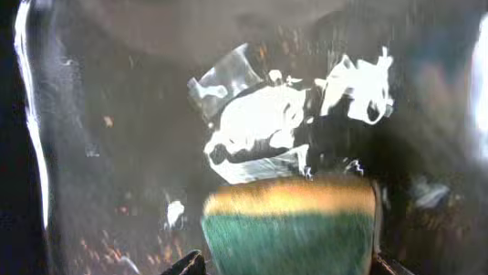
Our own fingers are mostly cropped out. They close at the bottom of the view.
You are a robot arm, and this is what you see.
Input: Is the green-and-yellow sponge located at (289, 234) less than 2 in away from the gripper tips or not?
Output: yes
